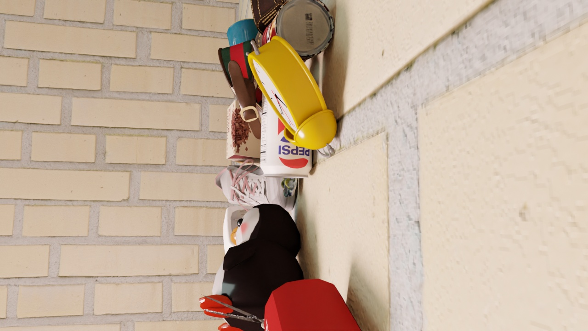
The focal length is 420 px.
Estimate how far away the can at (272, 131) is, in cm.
57.3
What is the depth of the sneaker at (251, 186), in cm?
75.5
